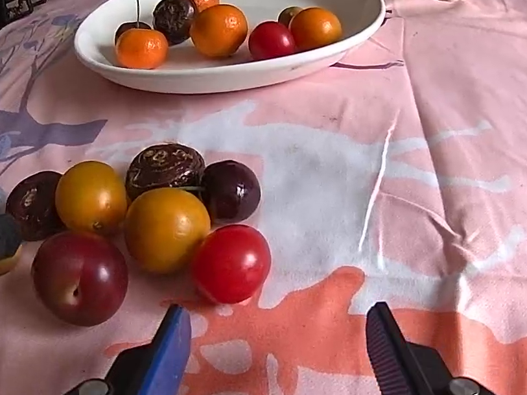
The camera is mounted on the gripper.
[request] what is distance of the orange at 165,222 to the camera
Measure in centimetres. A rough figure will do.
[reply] 15 centimetres
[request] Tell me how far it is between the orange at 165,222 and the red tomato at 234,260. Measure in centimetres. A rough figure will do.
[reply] 3 centimetres
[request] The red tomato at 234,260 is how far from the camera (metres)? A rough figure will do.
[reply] 0.15 metres
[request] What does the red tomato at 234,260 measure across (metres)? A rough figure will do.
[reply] 0.03 metres
